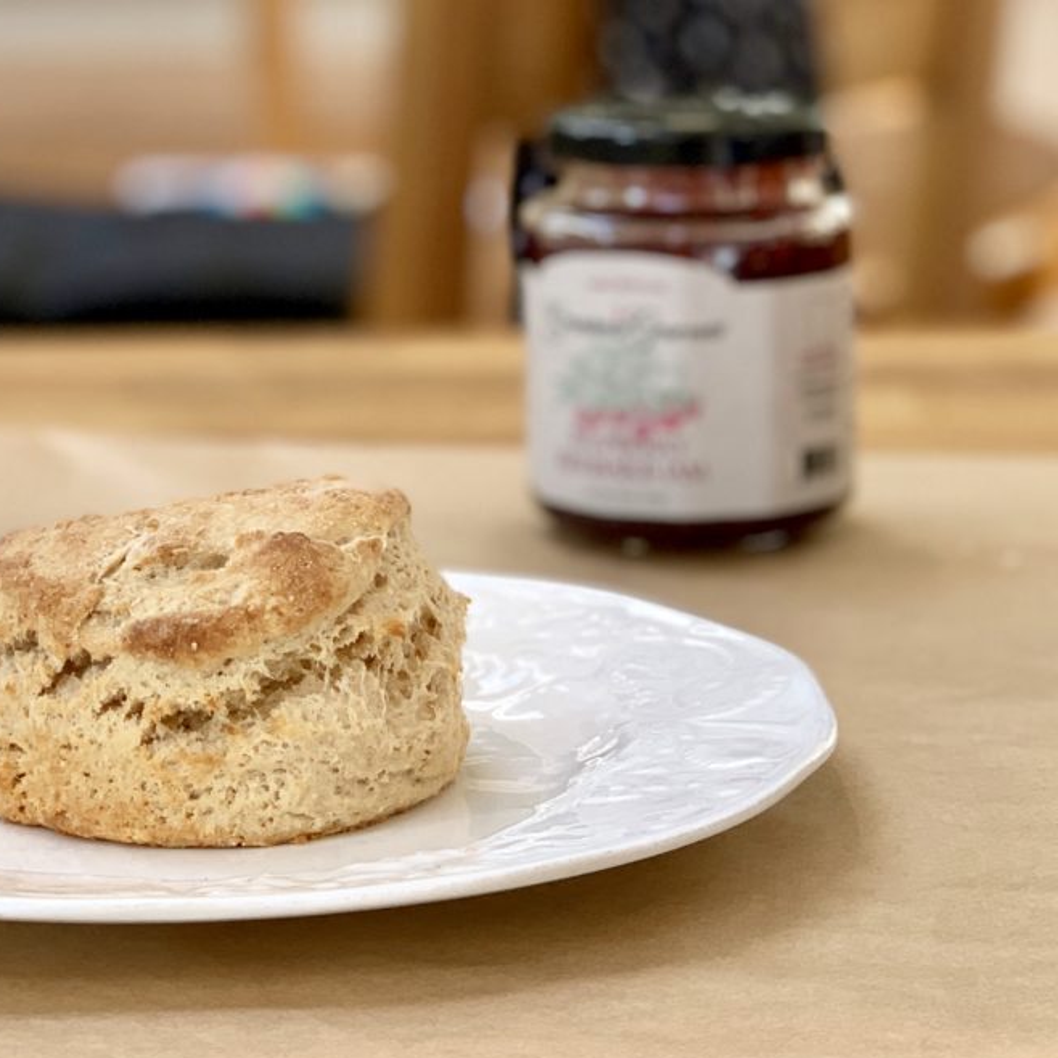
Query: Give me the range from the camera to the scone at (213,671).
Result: About 50.6 cm
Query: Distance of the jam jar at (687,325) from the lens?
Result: About 66.7 cm
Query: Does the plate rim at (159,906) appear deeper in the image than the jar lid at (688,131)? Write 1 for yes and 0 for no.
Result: 0
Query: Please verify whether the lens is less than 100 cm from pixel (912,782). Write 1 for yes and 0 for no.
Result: 1
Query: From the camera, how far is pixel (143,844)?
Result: About 51.0 cm
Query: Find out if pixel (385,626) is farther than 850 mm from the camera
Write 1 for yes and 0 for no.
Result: 0
